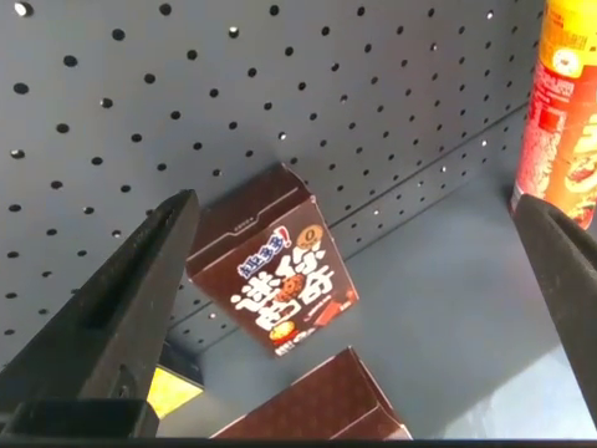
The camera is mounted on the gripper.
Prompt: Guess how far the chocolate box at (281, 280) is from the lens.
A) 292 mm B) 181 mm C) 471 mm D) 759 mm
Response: A

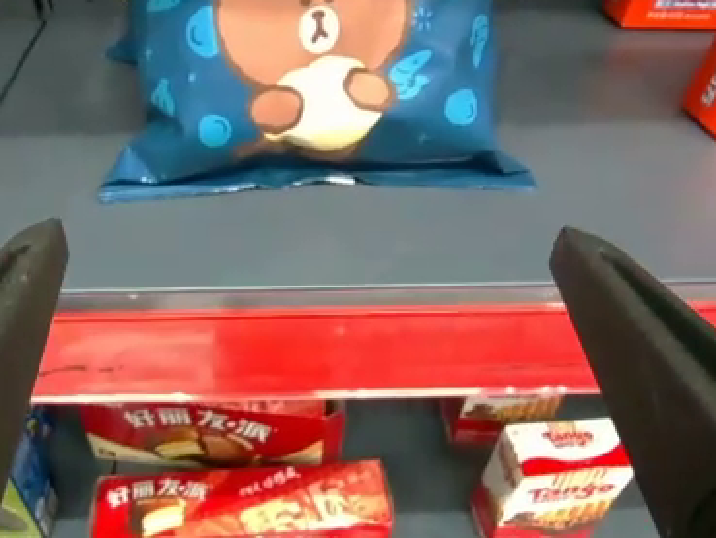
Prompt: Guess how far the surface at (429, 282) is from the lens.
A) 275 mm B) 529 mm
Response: A

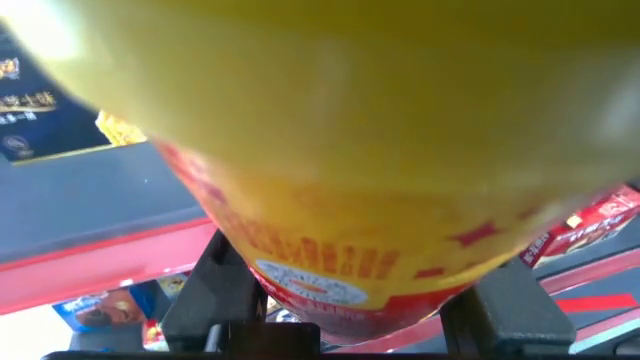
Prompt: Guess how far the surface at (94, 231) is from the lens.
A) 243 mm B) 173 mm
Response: A

